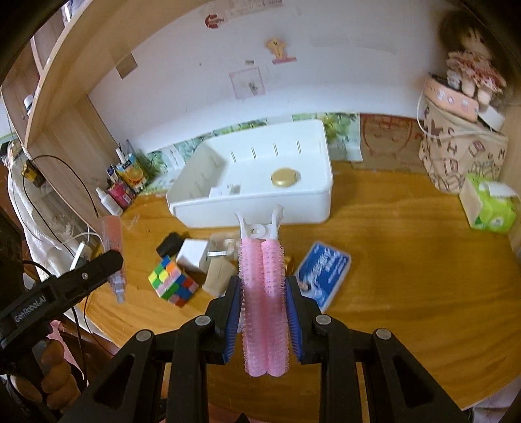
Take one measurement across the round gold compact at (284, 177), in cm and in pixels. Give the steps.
True span ≈ 5.5 cm
Opposite edges: (271, 177), (297, 177)
Span in pixels = 297 − 271 = 26 px
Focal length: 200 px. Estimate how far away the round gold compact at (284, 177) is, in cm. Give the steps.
Depth = focal length × true span / span in pixels = 200 × 5.5 / 26 = 42.3 cm
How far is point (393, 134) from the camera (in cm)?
36.3
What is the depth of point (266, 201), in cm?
30.2
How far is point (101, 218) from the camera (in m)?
0.53
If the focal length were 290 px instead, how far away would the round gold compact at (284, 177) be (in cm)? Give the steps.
Depth = focal length × true span / span in pixels = 290 × 5.5 / 26 = 61.3 cm
